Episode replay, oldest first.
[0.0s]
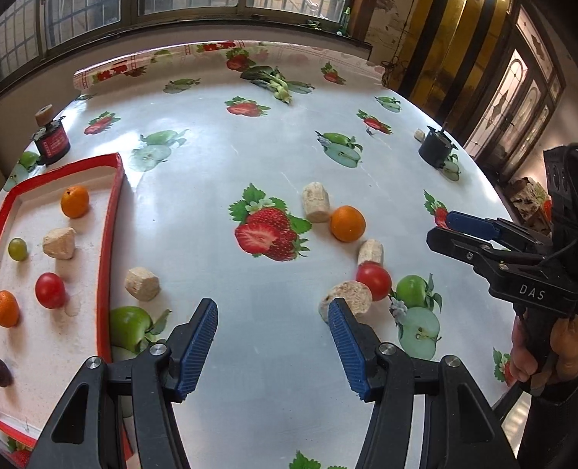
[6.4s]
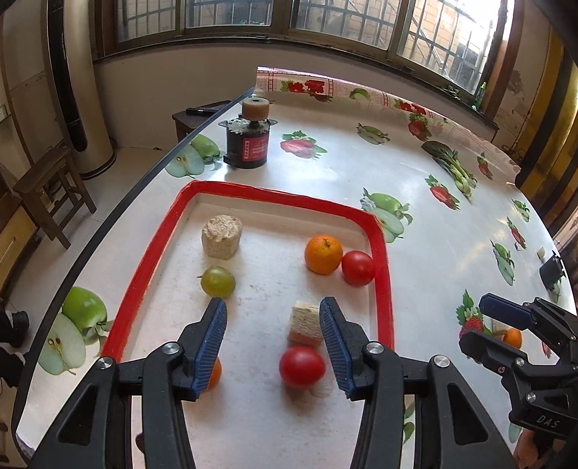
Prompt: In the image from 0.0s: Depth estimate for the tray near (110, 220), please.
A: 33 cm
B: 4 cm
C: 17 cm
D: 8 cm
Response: C

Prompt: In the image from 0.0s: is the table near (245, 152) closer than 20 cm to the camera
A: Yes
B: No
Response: B

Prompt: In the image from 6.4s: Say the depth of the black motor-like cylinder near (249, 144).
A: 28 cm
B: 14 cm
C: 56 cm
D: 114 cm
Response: A

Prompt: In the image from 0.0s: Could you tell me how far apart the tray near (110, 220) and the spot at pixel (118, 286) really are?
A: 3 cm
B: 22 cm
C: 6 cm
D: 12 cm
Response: C

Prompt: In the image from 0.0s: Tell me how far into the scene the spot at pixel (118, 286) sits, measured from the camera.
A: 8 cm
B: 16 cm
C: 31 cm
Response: B

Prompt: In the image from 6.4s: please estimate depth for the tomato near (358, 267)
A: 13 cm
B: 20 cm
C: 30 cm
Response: B

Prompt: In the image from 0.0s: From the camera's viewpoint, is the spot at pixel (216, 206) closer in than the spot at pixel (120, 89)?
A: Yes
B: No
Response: A

